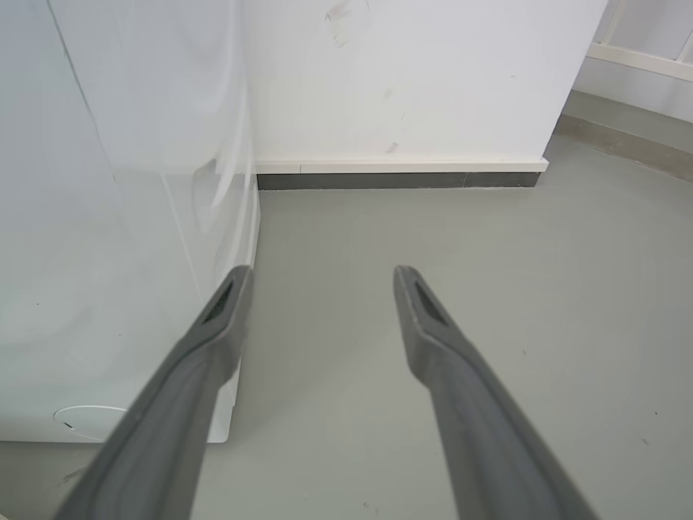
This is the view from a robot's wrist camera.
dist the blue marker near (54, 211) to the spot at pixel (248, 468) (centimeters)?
I can't tell, because I don't see any blue marker.
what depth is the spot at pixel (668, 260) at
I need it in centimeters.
Around 74.9 centimetres.
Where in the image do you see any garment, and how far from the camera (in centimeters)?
I don't see any garment in this image.
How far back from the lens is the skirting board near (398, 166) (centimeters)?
Around 83.5 centimetres.
